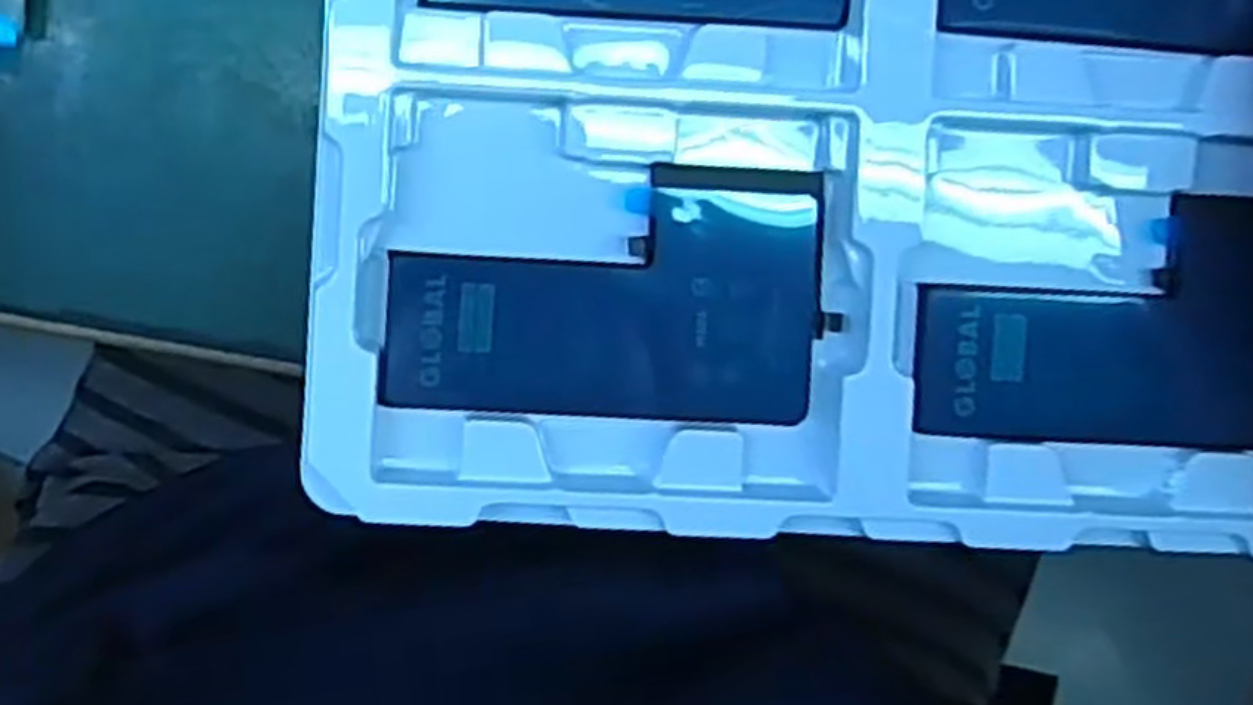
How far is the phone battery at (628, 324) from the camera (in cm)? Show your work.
Endpoints: (385, 287), (820, 302)
Real span ≈ 11.0 cm
Span in pixels = √((820 − 385)² + (302 − 287)²) = 435 px
Focal length ≈ 1140 px
Distance from the camera = focal length × real span ÷ span in pixels = 1140 × 11.0 ÷ 435 = 28.8 cm
